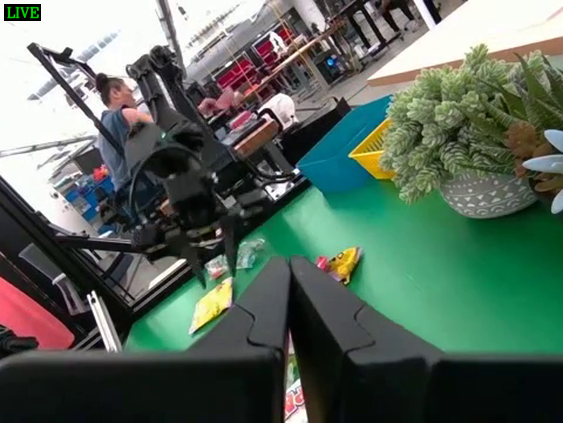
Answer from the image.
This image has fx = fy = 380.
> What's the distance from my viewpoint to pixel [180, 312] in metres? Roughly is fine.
0.7 m.
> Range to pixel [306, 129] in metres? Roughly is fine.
2.5 m.
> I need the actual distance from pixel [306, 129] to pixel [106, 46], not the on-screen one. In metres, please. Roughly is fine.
2.6 m.
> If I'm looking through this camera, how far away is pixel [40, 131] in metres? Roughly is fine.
3.6 m.
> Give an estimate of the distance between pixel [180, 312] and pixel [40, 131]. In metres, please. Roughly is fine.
3.8 m.
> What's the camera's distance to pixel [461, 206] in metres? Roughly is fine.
0.4 m.
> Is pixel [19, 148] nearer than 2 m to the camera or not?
No.
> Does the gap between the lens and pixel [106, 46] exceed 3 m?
Yes.
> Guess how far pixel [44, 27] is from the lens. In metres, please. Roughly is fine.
3.5 m.
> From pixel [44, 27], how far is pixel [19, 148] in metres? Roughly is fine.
1.2 m.
